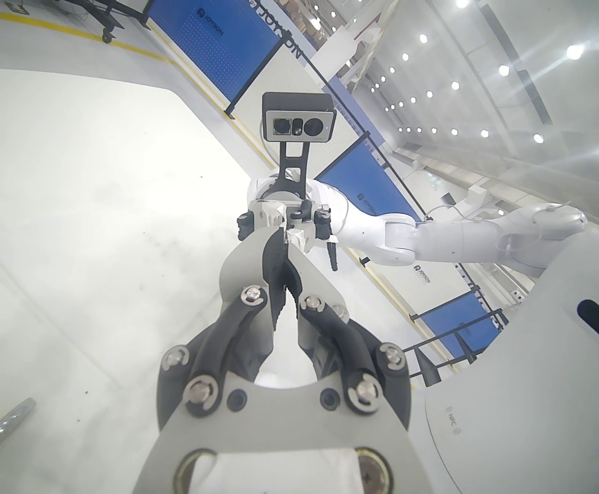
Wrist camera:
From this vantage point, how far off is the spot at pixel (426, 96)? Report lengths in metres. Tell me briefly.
The spot at pixel (426, 96) is at a depth of 5.116 m.
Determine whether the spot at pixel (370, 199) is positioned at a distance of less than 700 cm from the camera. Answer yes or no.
Yes.
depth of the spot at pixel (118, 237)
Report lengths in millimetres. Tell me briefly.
The spot at pixel (118, 237) has a depth from the camera of 295 mm.
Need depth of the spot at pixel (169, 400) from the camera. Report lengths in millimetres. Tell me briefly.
The camera sees the spot at pixel (169, 400) at a depth of 64 mm.
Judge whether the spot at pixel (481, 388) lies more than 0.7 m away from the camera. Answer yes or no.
No.
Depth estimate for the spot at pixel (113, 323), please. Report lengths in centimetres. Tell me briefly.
The spot at pixel (113, 323) has a depth from the camera of 23.9 cm.
